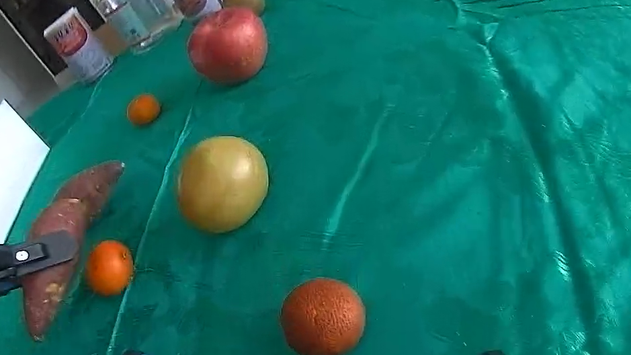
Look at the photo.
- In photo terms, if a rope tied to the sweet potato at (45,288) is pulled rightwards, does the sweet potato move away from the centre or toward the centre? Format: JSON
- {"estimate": "toward the centre"}
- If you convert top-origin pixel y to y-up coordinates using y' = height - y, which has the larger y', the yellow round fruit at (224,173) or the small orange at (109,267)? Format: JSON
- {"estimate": "the yellow round fruit"}
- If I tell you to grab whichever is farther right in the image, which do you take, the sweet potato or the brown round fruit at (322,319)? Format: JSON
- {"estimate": "the brown round fruit"}
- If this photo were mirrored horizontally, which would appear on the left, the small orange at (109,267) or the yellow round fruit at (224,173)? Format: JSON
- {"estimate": "the yellow round fruit"}
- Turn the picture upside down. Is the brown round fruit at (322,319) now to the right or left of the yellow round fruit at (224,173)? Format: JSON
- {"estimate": "left"}
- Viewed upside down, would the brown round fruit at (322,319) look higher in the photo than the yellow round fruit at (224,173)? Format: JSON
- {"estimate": "yes"}
